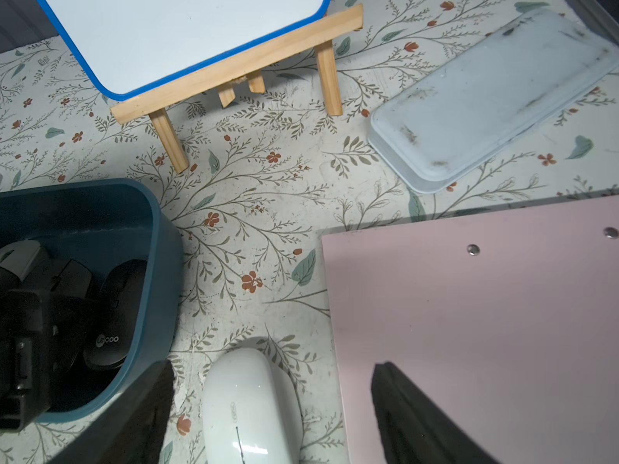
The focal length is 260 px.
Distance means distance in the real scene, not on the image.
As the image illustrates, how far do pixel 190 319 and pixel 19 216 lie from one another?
0.21 meters

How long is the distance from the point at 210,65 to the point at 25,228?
10.35 inches

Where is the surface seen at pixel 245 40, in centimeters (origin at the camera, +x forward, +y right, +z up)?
(21.1, -5.4, 15.1)

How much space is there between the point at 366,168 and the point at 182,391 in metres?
0.25

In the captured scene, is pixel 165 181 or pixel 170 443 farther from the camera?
pixel 165 181

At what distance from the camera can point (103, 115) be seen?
0.32 m

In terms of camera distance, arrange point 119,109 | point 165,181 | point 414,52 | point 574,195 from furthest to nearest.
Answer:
point 414,52 > point 165,181 > point 574,195 > point 119,109

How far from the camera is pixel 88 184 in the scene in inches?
8.01

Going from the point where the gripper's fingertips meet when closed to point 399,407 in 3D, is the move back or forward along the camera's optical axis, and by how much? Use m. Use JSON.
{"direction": "back", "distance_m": 0.020}

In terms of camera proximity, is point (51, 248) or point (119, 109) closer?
point (119, 109)

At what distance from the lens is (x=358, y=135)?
0.28 meters

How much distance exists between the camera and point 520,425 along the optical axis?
0.18m

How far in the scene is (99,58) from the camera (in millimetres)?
183

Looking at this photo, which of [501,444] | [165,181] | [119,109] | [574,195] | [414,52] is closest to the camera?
[501,444]

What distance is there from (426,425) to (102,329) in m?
0.24

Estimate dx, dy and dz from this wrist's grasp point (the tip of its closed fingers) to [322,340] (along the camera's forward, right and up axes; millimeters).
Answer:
(120, 21, -33)

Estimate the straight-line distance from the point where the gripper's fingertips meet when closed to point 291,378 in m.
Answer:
0.13

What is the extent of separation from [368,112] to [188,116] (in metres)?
0.22

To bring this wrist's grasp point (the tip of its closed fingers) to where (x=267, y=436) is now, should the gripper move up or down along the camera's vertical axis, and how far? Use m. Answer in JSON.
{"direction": "down", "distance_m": 0.074}

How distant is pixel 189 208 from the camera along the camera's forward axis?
264 mm

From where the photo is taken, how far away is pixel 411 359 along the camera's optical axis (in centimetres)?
19.6

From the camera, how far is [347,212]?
0.25m

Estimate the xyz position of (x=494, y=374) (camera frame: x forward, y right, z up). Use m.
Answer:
(0.192, 0.120, -0.088)

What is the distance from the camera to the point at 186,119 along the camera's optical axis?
0.31 metres

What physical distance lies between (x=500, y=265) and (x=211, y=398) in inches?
9.00

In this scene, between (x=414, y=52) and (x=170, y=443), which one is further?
(x=414, y=52)

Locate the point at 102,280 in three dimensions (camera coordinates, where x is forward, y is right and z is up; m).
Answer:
(0.241, -0.212, -0.046)
